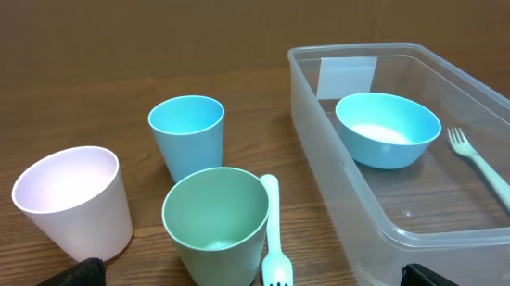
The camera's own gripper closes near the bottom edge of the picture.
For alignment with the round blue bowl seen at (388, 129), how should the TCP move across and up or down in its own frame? Right 17.6 centimetres and down 5.6 centimetres
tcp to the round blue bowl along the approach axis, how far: 30.8 centimetres
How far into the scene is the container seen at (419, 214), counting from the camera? 30.8 centimetres
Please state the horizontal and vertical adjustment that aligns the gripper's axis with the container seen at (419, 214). Right 16.9 centimetres and down 10.7 centimetres
